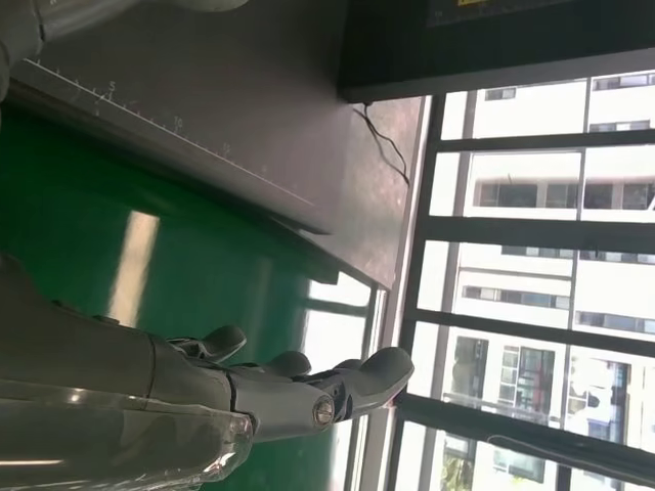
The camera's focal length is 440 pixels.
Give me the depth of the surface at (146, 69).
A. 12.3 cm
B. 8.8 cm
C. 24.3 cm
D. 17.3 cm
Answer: C
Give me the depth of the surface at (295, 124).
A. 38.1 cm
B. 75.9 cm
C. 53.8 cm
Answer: A
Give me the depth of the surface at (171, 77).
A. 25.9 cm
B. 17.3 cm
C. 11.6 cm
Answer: A
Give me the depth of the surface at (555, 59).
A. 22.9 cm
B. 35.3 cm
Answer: B
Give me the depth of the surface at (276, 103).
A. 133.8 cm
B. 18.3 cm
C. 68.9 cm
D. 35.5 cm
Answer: D
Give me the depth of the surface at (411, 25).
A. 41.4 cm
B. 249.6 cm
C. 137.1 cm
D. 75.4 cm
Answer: A
